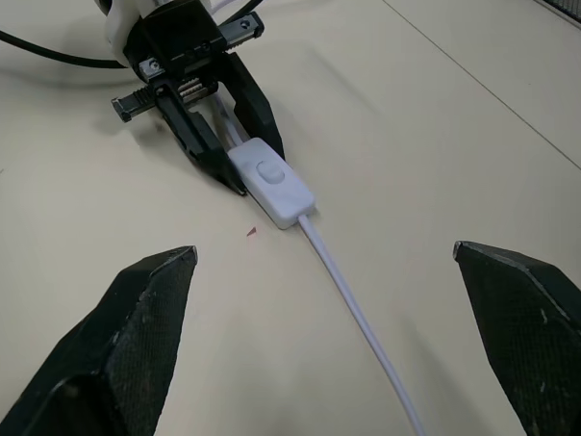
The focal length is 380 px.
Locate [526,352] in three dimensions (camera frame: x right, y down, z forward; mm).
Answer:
(45, 26, 72)

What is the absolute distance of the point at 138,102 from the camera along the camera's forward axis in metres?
0.218

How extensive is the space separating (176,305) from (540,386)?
2.95 inches

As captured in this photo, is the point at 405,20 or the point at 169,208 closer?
the point at 169,208

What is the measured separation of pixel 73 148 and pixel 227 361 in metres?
0.163

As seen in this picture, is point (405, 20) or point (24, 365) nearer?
point (24, 365)

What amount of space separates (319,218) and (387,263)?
0.046 metres

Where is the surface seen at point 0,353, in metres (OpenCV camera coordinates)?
(-0.129, 0.060, 0.166)

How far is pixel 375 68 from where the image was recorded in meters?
0.314

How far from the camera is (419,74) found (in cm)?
31.8

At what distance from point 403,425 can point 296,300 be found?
7.4 centimetres

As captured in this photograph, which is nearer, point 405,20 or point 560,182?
point 560,182

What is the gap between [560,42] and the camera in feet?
1.207

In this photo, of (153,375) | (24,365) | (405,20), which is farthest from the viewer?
(405,20)

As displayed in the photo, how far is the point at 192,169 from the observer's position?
0.233 meters

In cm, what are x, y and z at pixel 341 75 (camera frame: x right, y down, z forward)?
(4.0, -11.4, 30.3)

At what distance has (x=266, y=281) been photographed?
0.650 feet

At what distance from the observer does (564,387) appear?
6.2 cm

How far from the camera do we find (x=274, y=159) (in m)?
0.227

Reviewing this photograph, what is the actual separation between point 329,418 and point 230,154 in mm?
149

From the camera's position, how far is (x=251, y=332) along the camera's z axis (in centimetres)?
18.2

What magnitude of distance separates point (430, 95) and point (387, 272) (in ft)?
0.558

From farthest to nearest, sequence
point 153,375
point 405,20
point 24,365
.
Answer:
point 405,20, point 24,365, point 153,375
